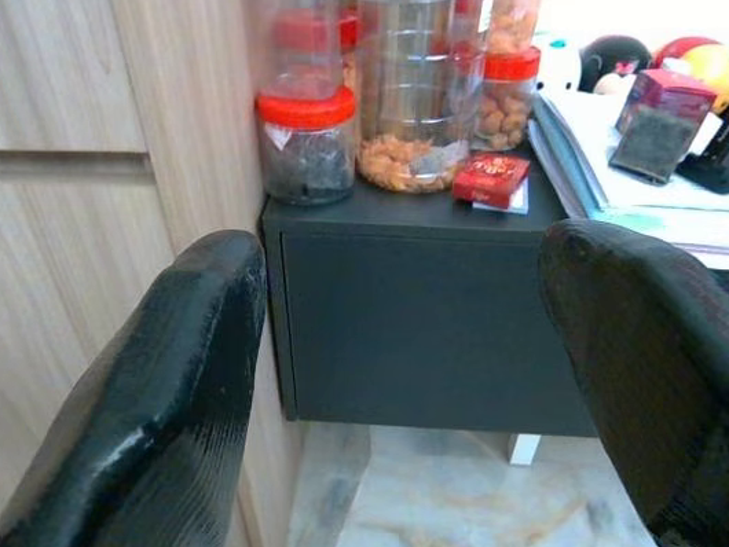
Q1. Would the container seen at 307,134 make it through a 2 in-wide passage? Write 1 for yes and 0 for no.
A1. 0

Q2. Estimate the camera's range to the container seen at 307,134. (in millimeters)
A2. 542

